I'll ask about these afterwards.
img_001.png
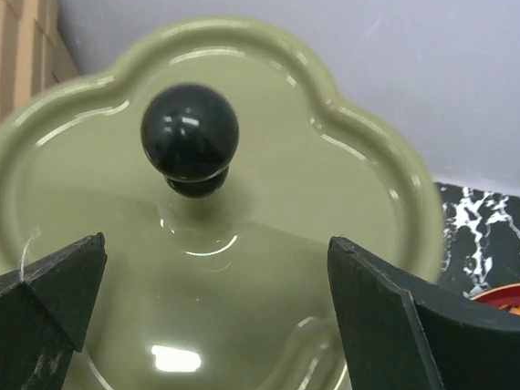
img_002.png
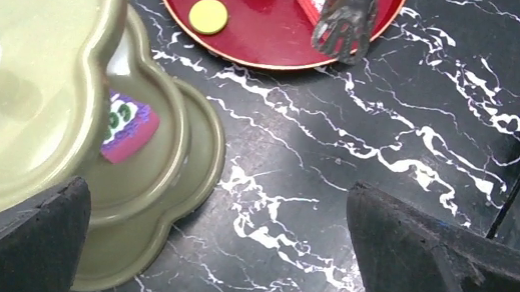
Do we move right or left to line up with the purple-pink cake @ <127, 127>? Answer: Left, I think.
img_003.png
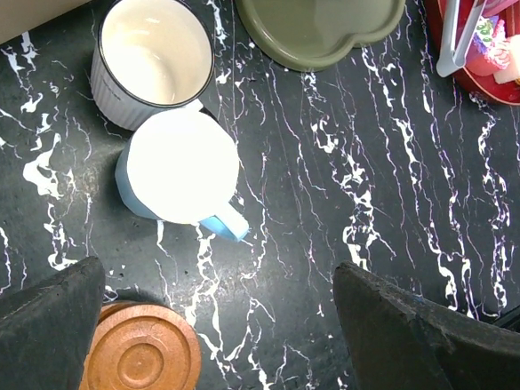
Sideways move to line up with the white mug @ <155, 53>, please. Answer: 0.05 meters to the left, roughly.
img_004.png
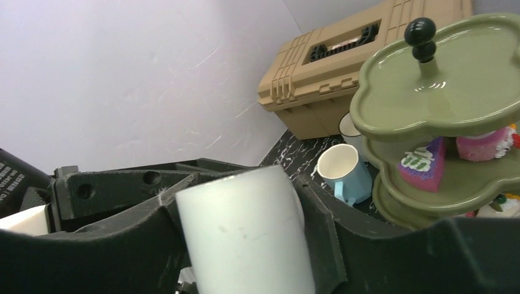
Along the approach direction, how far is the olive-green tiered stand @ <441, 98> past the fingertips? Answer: Still 0.14 meters.
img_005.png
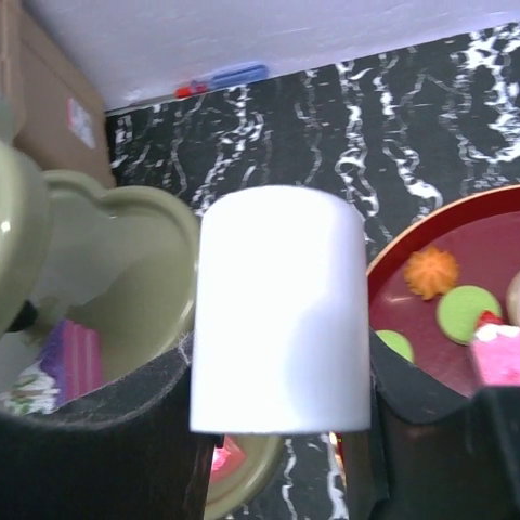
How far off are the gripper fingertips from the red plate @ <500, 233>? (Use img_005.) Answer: About 0.28 meters from the red plate @ <500, 233>.
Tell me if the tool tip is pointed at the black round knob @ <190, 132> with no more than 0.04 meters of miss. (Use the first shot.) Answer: No
